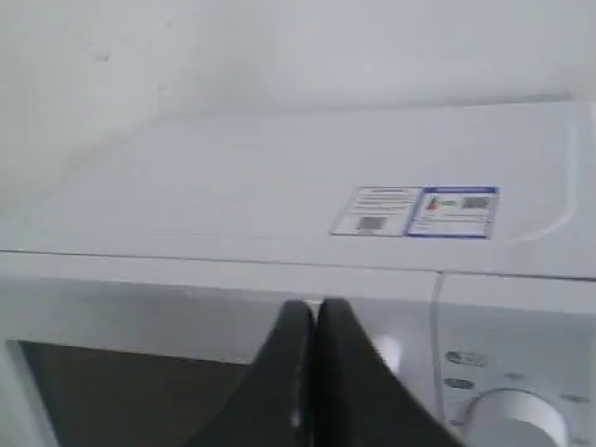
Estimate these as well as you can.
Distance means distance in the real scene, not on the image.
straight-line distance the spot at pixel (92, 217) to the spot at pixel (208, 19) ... 9 inches
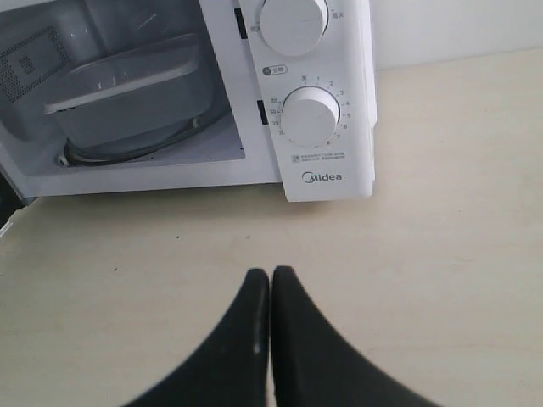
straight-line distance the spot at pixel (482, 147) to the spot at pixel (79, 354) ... 17 inches
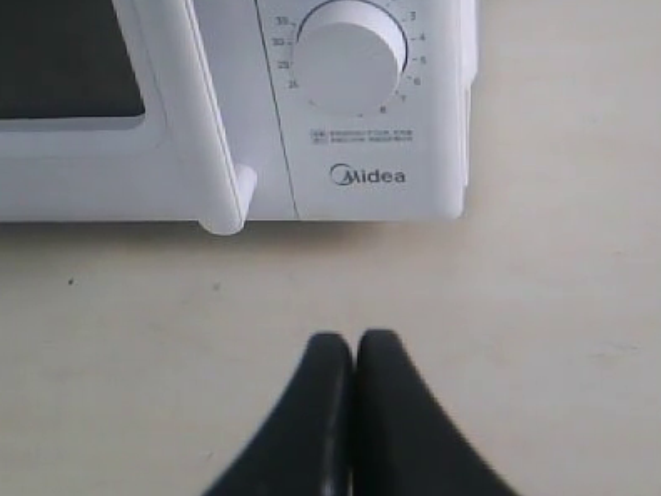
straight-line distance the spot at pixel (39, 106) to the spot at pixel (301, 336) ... 7 inches
